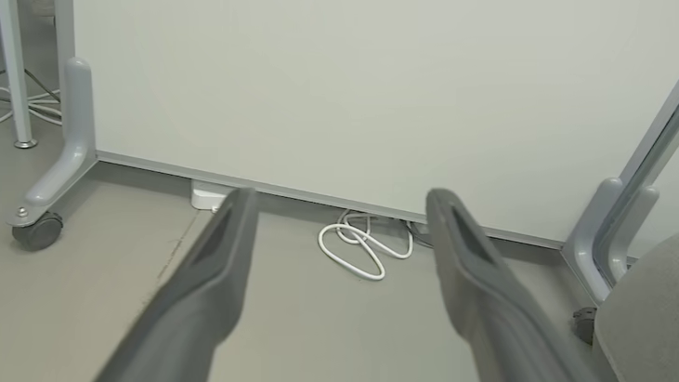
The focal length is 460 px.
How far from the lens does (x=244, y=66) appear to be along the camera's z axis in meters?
0.727

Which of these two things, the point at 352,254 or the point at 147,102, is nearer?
the point at 147,102

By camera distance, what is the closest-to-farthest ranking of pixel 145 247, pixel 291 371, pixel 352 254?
pixel 291 371 < pixel 145 247 < pixel 352 254

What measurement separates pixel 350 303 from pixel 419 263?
0.609 feet

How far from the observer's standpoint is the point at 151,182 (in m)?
0.899

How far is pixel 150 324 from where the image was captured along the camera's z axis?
7.5cm

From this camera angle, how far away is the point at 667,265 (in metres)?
0.551

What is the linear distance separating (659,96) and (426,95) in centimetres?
39.0

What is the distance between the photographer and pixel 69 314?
63.1 centimetres

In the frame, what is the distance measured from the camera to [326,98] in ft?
2.464

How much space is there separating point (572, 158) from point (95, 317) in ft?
2.632

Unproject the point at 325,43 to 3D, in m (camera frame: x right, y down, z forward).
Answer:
(-0.021, -0.231, 0.700)

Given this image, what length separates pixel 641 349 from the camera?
0.548m

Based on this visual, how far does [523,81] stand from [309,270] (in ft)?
1.567

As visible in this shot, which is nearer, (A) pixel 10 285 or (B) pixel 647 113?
(A) pixel 10 285

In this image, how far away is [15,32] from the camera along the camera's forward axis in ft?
2.740

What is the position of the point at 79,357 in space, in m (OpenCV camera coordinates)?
(-0.326, 0.209, 0.584)

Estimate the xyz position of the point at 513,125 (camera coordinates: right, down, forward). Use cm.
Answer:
(29.9, -11.2, 76.3)

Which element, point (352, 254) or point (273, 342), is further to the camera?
point (352, 254)

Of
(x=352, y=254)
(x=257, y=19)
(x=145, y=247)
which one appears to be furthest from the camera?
(x=352, y=254)

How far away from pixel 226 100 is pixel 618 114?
0.664 m

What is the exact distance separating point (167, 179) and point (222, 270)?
2.936 ft

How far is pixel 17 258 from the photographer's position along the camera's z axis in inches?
27.06
